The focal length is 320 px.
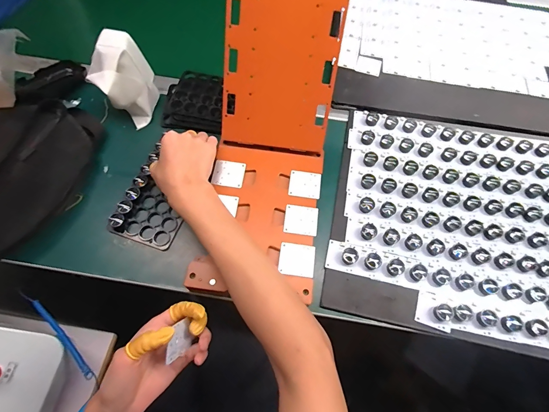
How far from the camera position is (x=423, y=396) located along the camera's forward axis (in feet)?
2.819

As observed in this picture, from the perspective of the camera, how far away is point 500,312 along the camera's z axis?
443mm

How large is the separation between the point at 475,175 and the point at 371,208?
7.66 inches

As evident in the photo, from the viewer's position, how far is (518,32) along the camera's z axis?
0.690m

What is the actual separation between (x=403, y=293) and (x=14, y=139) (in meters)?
0.637

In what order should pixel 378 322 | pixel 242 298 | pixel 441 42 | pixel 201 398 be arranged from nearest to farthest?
pixel 242 298 < pixel 378 322 < pixel 201 398 < pixel 441 42

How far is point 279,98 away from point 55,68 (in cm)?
43.7

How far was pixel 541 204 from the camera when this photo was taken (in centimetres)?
52.3

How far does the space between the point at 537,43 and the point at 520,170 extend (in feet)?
1.121

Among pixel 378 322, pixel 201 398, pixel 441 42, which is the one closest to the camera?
pixel 378 322

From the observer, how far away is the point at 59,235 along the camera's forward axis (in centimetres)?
46.3

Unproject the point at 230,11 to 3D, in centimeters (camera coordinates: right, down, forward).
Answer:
(-6.0, -26.3, 42.7)

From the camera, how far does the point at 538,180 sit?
1.776 ft

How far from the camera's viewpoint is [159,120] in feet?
1.882

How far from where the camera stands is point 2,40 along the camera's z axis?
48.2 cm

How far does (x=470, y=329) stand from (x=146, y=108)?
0.610 meters

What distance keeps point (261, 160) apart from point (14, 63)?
19.41 inches

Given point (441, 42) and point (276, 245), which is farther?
point (441, 42)

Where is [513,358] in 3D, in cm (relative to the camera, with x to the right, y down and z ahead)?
(61.9, 39.3, 81.8)

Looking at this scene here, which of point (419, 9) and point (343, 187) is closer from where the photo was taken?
point (343, 187)

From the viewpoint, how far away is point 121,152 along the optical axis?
0.545 meters

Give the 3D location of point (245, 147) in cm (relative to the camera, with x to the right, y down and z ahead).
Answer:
(-4.7, -9.5, 51.2)
